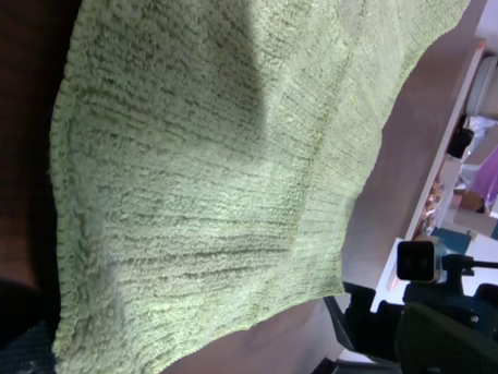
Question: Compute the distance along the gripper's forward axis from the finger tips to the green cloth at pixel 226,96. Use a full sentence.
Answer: In the pointing direction, the distance still to close between the jaws and the green cloth at pixel 226,96 is 2.1 inches.

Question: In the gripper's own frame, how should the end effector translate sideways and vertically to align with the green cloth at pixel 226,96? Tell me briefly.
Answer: You'd move 0.1 inches right and 2.0 inches up.

